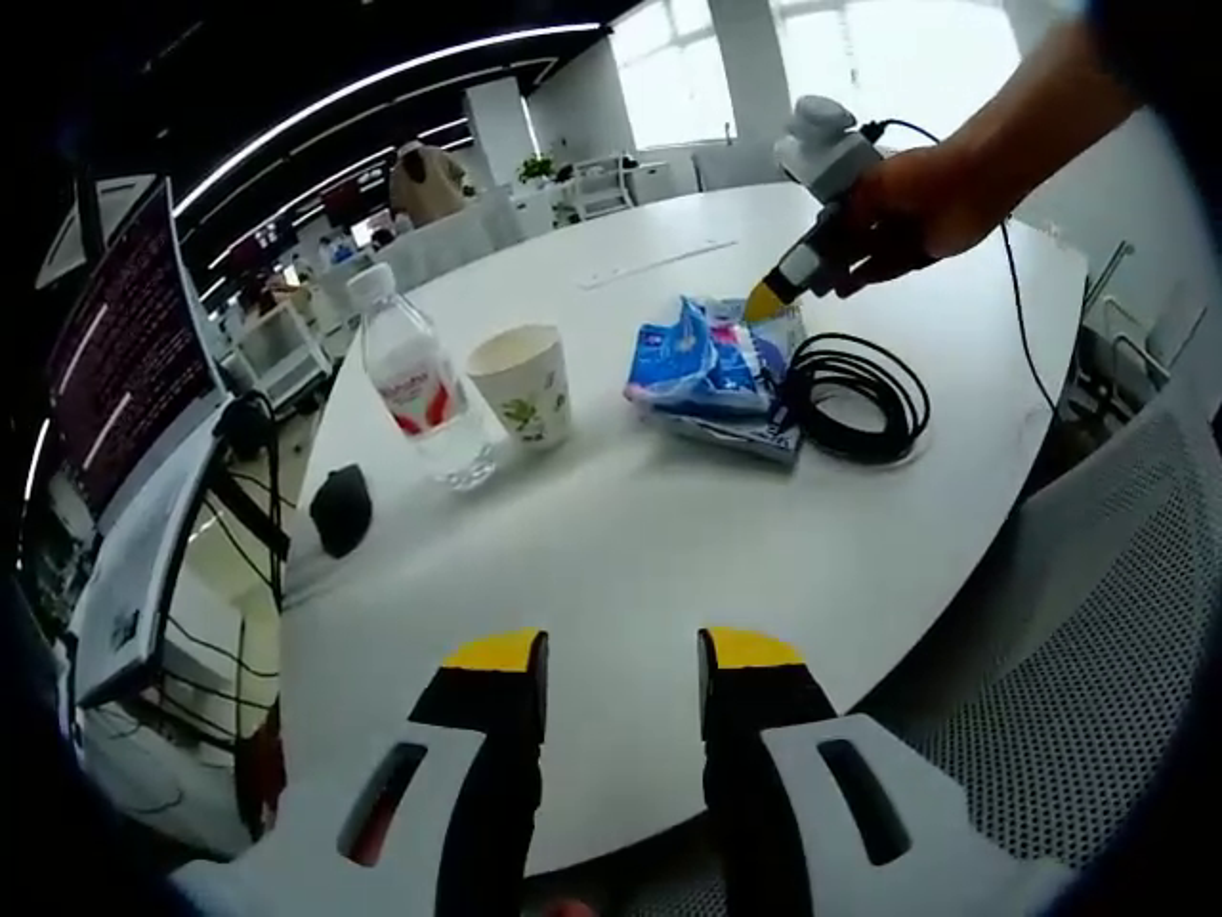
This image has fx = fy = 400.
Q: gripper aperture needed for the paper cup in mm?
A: Roughly 61 millimetres.
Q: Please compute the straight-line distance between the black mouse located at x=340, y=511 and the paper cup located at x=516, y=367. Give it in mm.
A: Roughly 196 millimetres.
